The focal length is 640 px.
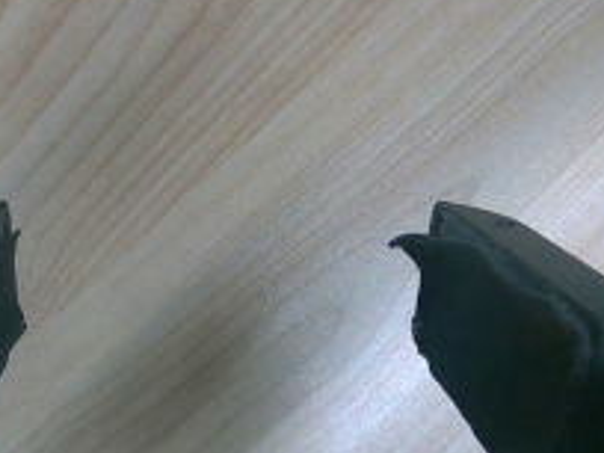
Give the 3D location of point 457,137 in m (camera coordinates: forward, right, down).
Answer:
(0.184, 0.040, -0.023)

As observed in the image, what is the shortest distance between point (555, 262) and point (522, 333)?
0.011 metres

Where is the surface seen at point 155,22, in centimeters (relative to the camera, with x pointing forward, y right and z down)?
(17.3, -4.0, -5.5)

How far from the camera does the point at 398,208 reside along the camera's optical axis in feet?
0.579

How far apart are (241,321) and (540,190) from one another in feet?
0.286

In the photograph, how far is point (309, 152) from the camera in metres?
0.174

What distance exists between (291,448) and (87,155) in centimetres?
9.1

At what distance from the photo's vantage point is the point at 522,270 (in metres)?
0.091

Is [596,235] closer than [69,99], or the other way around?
[69,99]

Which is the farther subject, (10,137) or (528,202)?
(528,202)

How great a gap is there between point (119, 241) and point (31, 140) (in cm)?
3.6

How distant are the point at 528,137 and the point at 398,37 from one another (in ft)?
0.145

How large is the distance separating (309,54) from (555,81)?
6.8cm

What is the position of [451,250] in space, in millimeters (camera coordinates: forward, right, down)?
(104, 22, 4)

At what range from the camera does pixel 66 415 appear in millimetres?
147

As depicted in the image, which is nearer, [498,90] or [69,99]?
[69,99]

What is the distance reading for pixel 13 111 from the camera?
0.159 metres

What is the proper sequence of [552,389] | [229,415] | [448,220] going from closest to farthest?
[552,389]
[448,220]
[229,415]

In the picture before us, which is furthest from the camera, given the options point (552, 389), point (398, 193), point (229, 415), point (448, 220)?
point (398, 193)

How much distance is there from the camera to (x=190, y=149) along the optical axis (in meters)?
0.168

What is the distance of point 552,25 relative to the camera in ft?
0.648

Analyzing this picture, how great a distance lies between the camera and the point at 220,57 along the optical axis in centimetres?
17.5

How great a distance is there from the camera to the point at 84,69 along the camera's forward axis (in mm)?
166
